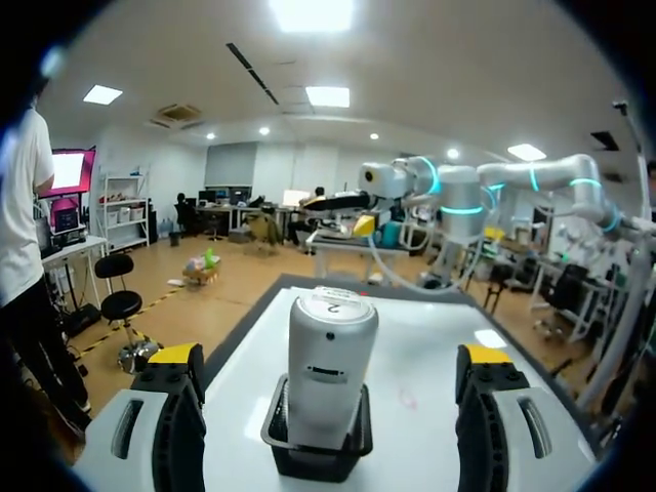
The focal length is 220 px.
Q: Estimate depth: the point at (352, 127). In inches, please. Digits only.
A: 143.9
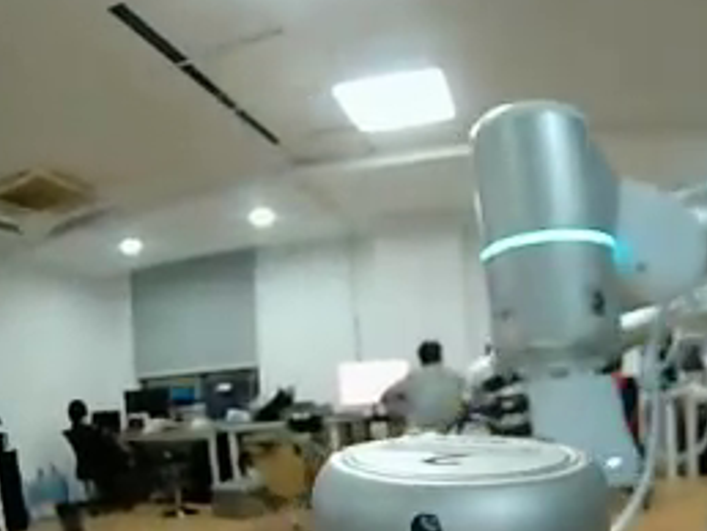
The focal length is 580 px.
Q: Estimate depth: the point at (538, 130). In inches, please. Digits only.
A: 15.6
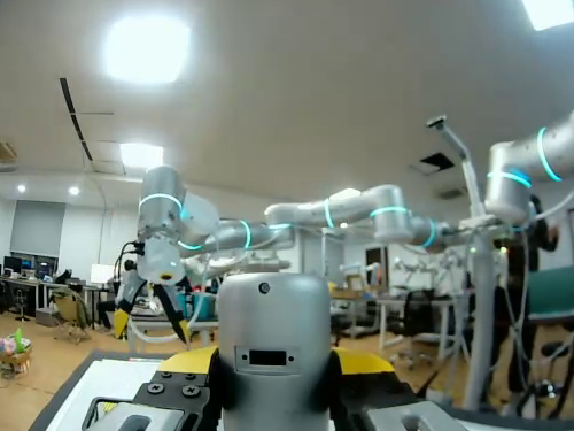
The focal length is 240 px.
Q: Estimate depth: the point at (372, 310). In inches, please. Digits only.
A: 172.7
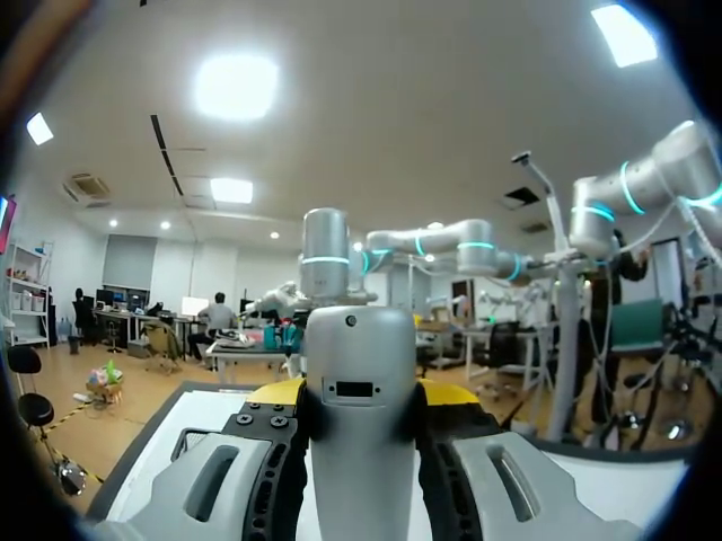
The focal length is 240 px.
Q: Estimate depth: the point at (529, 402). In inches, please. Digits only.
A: 71.0
